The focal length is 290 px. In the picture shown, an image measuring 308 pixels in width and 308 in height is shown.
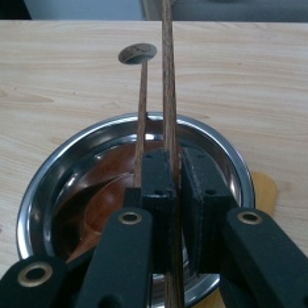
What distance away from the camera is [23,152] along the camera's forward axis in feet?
0.90

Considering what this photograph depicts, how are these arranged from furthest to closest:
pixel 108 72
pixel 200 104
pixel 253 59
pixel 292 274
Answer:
pixel 108 72, pixel 253 59, pixel 200 104, pixel 292 274

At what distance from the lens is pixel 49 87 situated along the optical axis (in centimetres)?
34.1

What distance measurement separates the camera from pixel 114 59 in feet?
1.17

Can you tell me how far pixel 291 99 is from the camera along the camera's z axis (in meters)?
0.26

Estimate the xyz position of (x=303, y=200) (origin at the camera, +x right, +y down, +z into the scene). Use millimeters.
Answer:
(103, 32, 199)

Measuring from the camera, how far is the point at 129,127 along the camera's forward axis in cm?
20.6

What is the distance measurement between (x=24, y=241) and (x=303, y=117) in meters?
0.23

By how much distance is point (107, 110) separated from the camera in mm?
296

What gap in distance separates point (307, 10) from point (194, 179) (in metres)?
1.74

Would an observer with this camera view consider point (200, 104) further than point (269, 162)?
Yes

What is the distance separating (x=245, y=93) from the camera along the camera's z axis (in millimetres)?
278

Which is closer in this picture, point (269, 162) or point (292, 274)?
point (292, 274)

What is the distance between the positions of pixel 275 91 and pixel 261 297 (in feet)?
0.84

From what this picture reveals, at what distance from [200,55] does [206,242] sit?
11.56 inches

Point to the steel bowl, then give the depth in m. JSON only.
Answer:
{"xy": [238, 169], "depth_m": 0.163}

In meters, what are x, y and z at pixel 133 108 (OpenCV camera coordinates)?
(-0.021, -0.046, 0.290)

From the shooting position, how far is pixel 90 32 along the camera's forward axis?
16.48 inches
